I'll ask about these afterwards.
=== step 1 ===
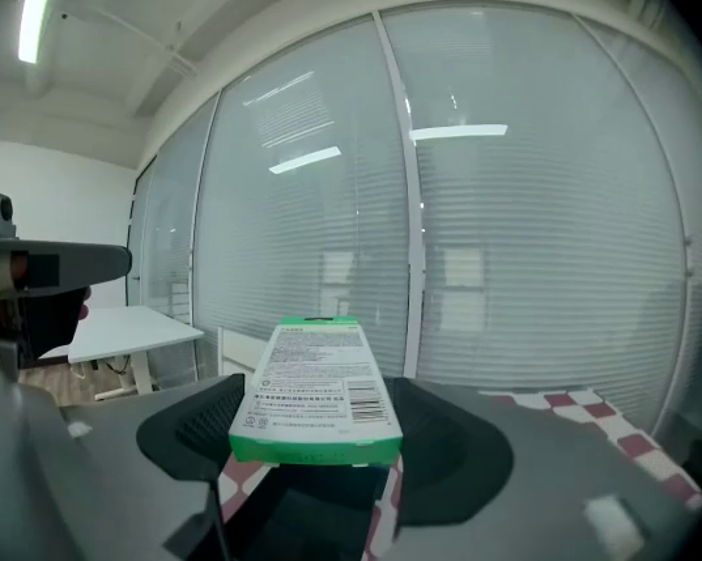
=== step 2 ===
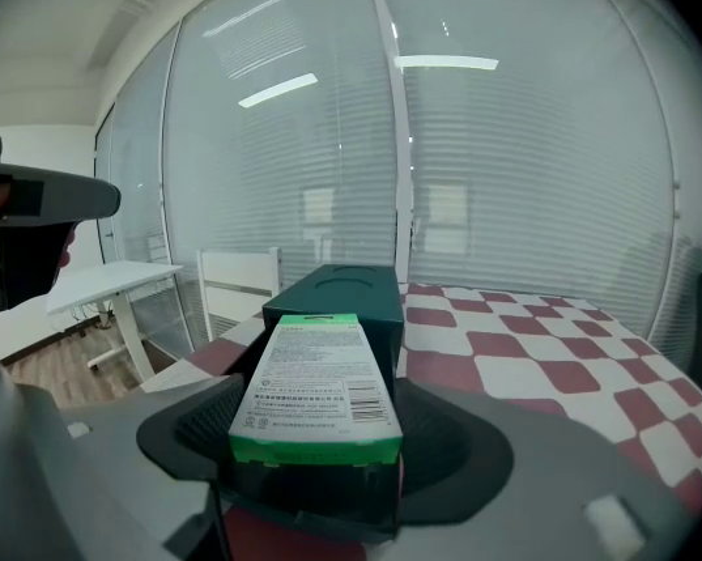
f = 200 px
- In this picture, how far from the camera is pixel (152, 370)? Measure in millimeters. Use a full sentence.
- Measured from the camera, pixel (152, 370) is 571 mm away.
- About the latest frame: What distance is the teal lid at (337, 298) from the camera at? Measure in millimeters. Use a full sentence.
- The z-distance from the camera to the teal lid at (337, 298) is 223 mm.
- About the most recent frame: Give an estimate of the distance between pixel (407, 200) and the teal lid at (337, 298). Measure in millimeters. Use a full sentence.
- Pixel (407, 200) and the teal lid at (337, 298) sit about 354 mm from each other.
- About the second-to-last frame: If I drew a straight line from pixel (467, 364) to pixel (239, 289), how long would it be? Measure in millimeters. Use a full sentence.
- From pixel (467, 364) to pixel (239, 289) it is 799 mm.
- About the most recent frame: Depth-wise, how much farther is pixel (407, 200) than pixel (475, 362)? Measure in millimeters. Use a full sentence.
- The additional distance from the camera to pixel (407, 200), beyond pixel (475, 362), is 252 mm.
